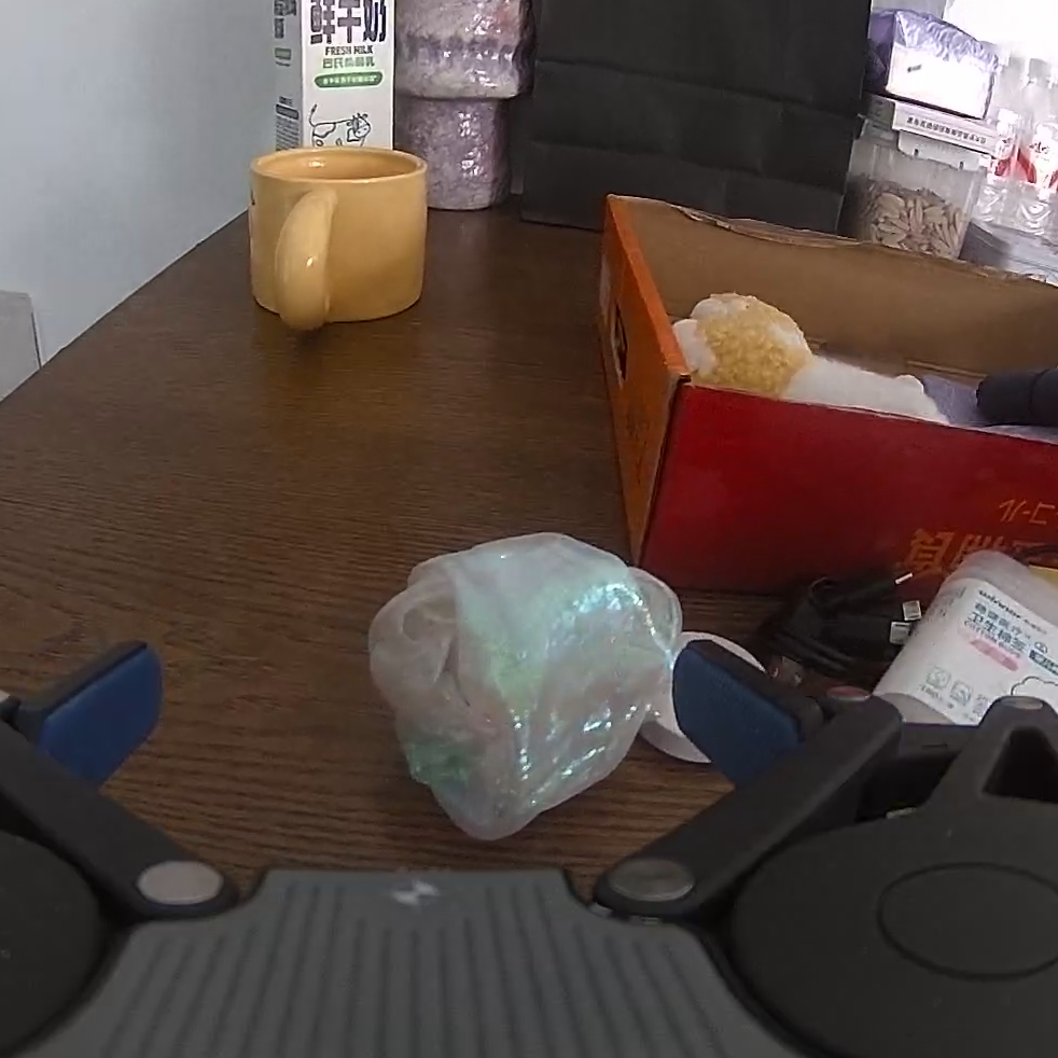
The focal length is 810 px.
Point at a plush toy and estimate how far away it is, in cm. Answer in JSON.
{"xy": [746, 346], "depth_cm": 26.7}
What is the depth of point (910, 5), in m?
0.484
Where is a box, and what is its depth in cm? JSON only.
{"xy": [907, 497], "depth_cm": 20.9}
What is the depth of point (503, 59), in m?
0.557
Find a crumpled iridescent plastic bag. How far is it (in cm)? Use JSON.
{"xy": [519, 691], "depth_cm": 14.1}
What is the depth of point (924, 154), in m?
0.496
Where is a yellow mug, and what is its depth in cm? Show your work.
Pixel: (337, 249)
Edge pixels: (250, 238), (425, 238)
Apparent span = 425 - 250 = 175 px
True span ≈ 9.1 cm
Depth = focal length · true span / apparent span = 810 · 9.1 / 175 = 42.1 cm
